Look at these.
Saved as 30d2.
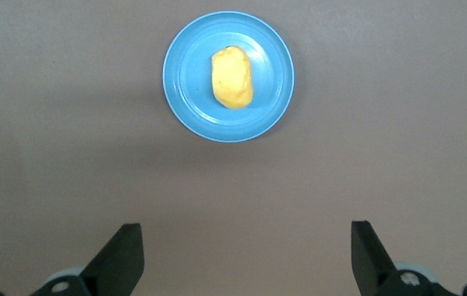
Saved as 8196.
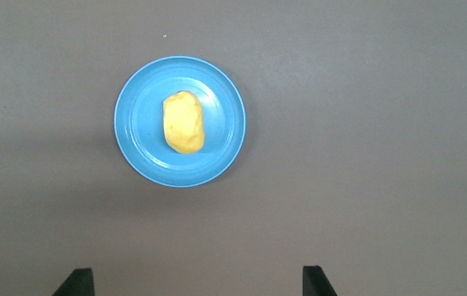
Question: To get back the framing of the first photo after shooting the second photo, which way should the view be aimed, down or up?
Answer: down

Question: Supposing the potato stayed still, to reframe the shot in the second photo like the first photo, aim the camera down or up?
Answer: down

